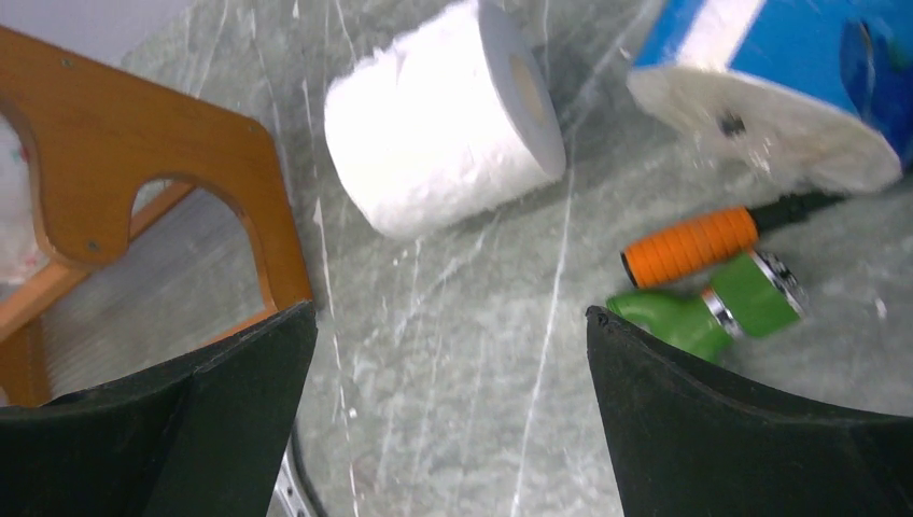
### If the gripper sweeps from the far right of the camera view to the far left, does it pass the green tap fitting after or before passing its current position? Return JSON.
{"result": "before"}

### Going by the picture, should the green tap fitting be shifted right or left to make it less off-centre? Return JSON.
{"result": "left"}

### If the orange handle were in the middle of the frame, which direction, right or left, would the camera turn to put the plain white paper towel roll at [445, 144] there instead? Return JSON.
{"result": "left"}

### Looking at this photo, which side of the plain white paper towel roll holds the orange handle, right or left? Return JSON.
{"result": "right"}

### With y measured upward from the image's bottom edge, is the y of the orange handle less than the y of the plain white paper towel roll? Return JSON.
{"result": "yes"}

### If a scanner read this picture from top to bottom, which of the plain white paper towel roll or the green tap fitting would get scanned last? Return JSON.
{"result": "the green tap fitting"}

